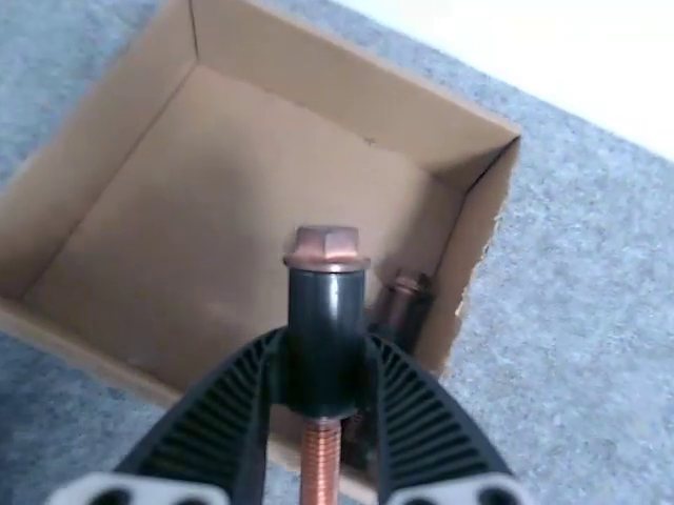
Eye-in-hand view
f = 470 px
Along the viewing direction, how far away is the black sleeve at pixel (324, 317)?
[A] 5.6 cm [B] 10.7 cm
B

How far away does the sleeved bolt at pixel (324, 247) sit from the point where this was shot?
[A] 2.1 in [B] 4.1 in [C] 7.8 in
B

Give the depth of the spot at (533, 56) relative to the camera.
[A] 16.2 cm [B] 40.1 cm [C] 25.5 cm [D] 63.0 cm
C

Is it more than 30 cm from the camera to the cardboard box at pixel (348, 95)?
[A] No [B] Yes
A

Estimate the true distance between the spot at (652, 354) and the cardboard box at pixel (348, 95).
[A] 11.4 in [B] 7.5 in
B

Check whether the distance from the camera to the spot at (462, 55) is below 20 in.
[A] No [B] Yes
B

